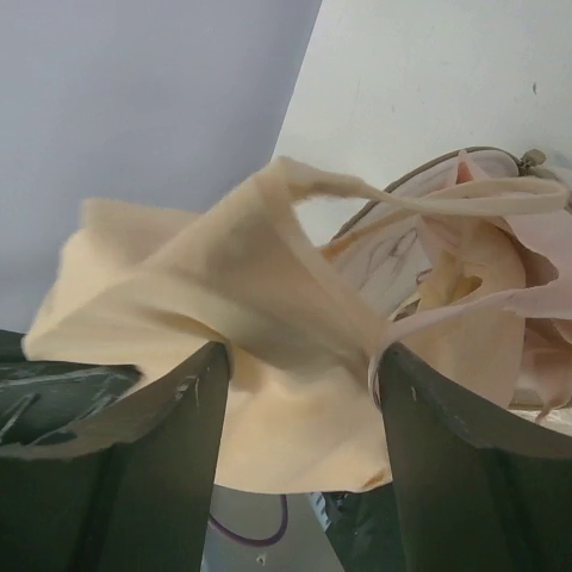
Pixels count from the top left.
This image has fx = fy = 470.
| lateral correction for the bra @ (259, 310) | 1.2 cm left |
